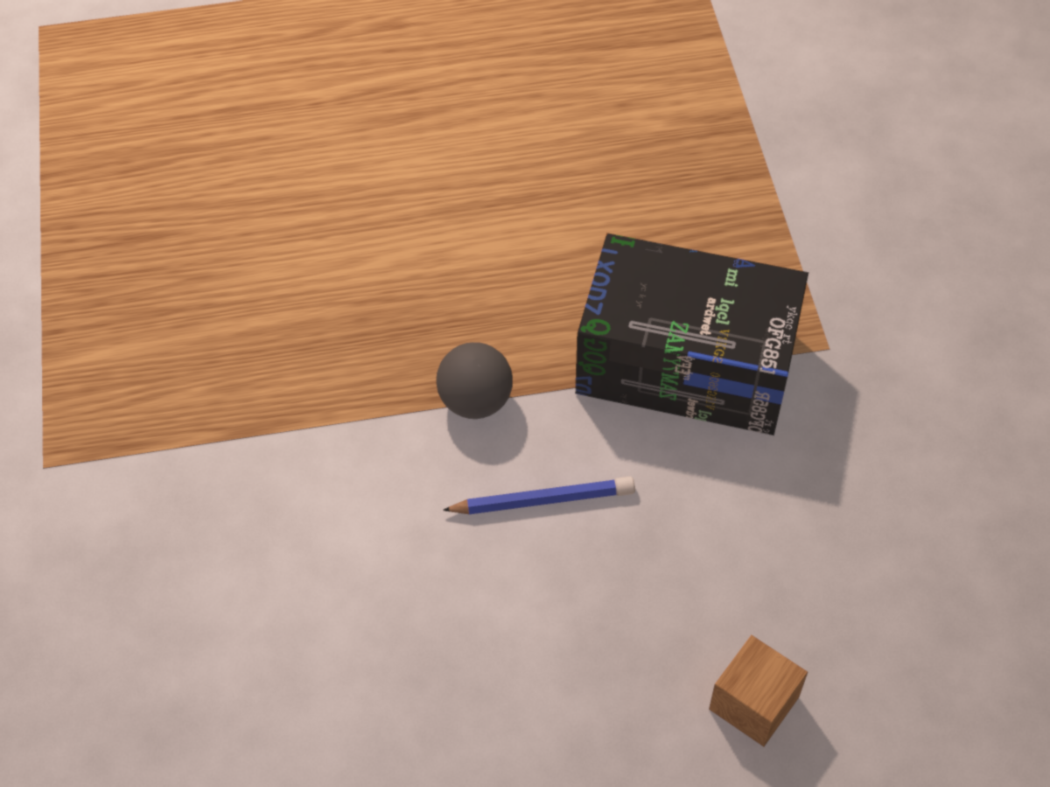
Q1. Determine the distance from the box at pixel [689, 333] to the ball at pixel [474, 380]. Round it. Say it as you would aloud.
A1. Twelve centimetres

Q2. From where this photo was taken, how far away is the ball at pixel [474, 380]? Round it. Say it as you would aloud.
A2. Eighty-six centimetres

Q3. Please tell me the depth of the block at pixel [757, 690] as seen from the camera. Round it. Say it as you would aloud.
A3. Seventy-seven centimetres

Q4. Given 48 centimetres, is the surface at [51, 647] nearer the camera than that?
A4. No

Q5. I want to know how far the pencil at pixel [544, 496] is from the block at pixel [757, 690]. Round it. Say it as you would aloud.
A5. Sixteen centimetres

Q6. The pencil at pixel [544, 496] is how far from the camera? Round it. Say it as you would aloud.
A6. Eighty-six centimetres

Q7. What distance is the surface at [718, 710] from the camera at? Round it. Say it as you would aloud.
A7. Seventy-nine centimetres

Q8. Need depth of the surface at [655, 538] from the camera. Round it. Say it as you would aloud.
A8. Eighty-five centimetres

